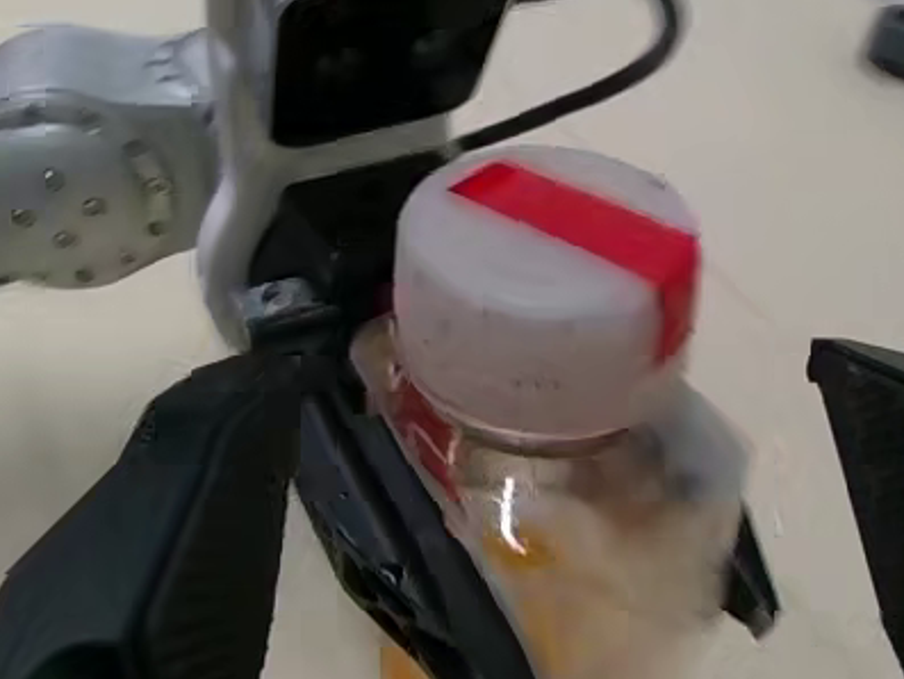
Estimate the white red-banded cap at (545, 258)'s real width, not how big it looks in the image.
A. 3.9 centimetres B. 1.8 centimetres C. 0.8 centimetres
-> A. 3.9 centimetres
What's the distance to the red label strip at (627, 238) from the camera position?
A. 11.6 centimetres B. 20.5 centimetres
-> A. 11.6 centimetres
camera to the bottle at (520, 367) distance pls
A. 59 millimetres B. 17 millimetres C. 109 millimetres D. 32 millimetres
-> C. 109 millimetres
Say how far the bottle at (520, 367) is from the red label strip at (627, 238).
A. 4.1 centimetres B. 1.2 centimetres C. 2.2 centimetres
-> C. 2.2 centimetres
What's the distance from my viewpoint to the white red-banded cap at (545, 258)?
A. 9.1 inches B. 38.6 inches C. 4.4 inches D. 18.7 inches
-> C. 4.4 inches
